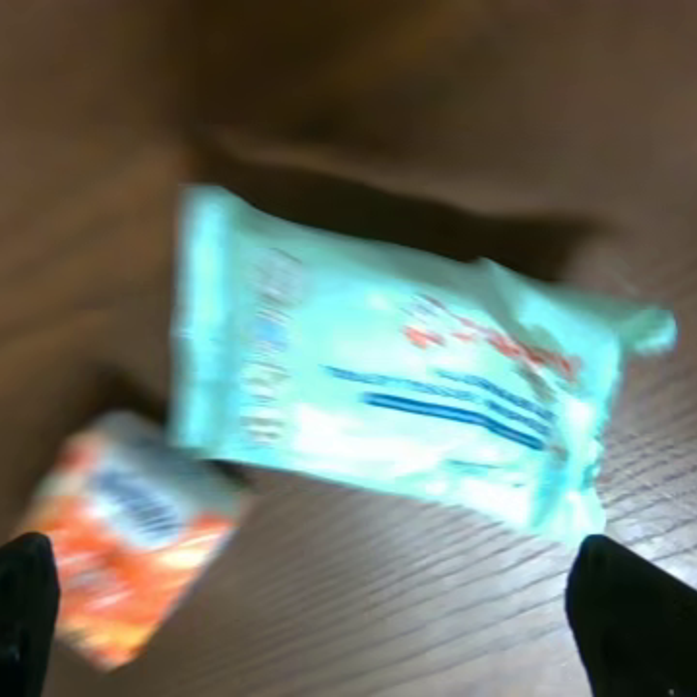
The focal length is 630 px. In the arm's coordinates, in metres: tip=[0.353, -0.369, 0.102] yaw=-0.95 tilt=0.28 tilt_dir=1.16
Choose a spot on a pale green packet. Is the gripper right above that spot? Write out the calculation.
Pale green packet: pixel (399, 370)
Going straight down, the gripper lands at: (344, 414)
Error right in the image ≈ 0.014 m
Error up in the image ≈ 0.013 m
Image right, in the arm's axes = (cos(yaw), sin(yaw)) = (cos(-0.95), sin(-0.95)) = (0.582, -0.813)
Image up, in the arm's axes = (-sin(yaw), cos(yaw)) = (0.813, 0.582)
Move = error right · image right + error up · image up = 0.014 · (0.582, -0.813) + 0.013 · (0.813, 0.582) = (0.019, -0.004) m
Goal = tip + move = (0.353, -0.369) + (0.019, -0.004) = (0.372, -0.373) m
Distance to move = √(0.019² + (-0.004)²) = 0.019 m
Lined up (within 0.02 m)? 0.019 < 0.02, so yes
